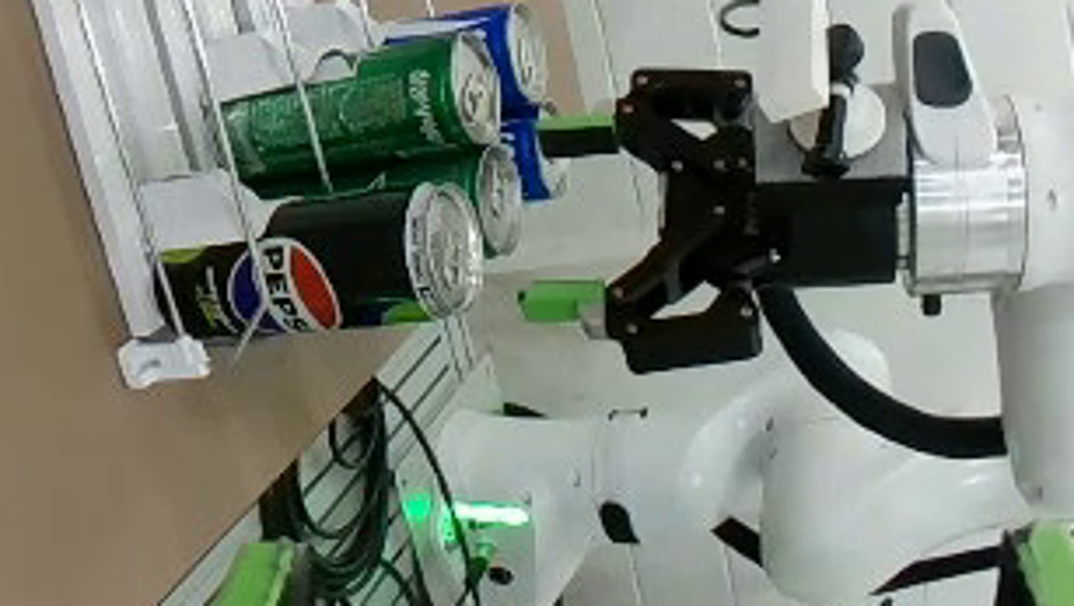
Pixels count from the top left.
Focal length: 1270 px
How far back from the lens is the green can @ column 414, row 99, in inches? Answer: Roughly 21 in from the viewpoint.
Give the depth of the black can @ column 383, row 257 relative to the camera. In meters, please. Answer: I'd say 0.49 m.
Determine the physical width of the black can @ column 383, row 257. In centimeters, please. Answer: Around 5 cm, I'd say.
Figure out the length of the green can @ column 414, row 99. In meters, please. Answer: Somewhere around 0.13 m.
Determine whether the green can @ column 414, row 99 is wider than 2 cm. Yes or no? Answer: Yes
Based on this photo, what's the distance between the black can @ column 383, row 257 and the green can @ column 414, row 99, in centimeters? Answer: ~9 cm
